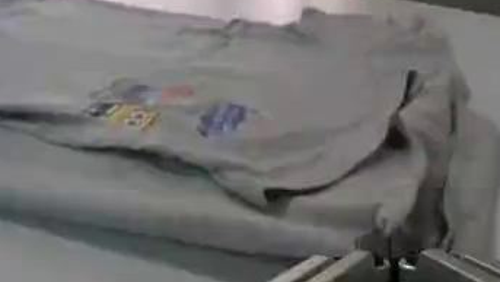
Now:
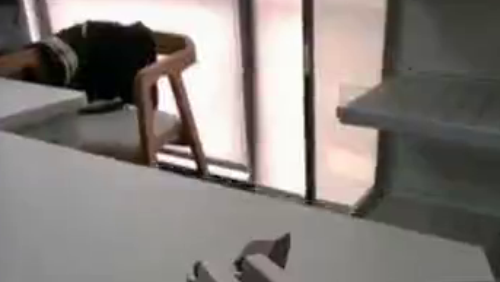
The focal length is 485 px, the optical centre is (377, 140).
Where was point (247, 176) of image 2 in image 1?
hidden
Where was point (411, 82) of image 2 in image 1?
out of view
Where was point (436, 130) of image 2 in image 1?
out of view
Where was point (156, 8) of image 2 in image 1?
out of view
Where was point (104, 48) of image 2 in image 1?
out of view
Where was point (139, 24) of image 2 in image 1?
out of view
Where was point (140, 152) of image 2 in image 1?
out of view
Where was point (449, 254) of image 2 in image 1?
[434, 9]
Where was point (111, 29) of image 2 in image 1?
out of view
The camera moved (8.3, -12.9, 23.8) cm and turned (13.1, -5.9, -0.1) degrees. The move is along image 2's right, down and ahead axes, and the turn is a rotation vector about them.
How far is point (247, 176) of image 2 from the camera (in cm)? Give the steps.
Same point in image 1: hidden, so can't triangulate
Estimated depth ≈ 208.1 cm
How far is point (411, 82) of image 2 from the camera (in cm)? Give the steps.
Same point in image 1: out of view, so can't triangulate
Estimated depth ≈ 129.0 cm
